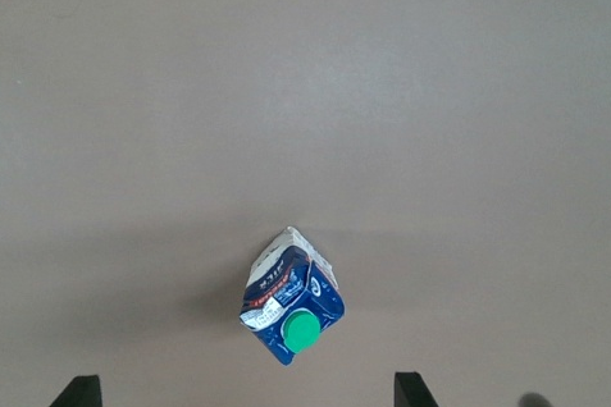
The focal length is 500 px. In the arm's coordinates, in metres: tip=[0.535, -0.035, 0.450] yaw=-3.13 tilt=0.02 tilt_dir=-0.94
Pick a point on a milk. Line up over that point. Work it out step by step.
Milk: at (296, 312)
Spot straight below the gripper: (272, 212)
Offset right in the image ~ 0.023 m
Offset up in the image ~ -0.061 m
Image right, in the arm's axes = (cos(yaw), sin(yaw)) = (cos(-3.13), sin(-3.13)) = (-1.000, -0.012)
Image up, in the arm's axes = (-sin(yaw), cos(yaw)) = (0.012, -1.000)
Move = offset right * image right + offset up * image up = 0.023 * (-1.000, -0.012) + (-0.061) * (0.012, -1.000) = (-0.024, 0.061) m
Target = tip + move = (0.535, -0.035) + (-0.024, 0.061) = (0.511, 0.026) m
Length of the move = sqrt((-0.024)**2 + 0.061**2) = 0.066 m
Lined up already (within 0.02 m)? 0.066 >= 0.02, so no
